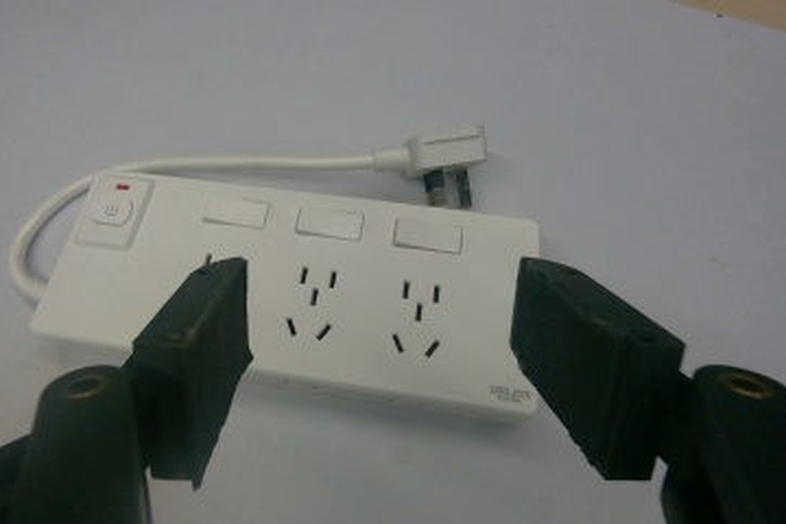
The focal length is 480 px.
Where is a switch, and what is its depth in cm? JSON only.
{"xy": [426, 234], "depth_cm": 20.9}
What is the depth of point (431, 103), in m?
0.27
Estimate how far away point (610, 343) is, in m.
0.07
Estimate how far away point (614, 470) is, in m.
0.07
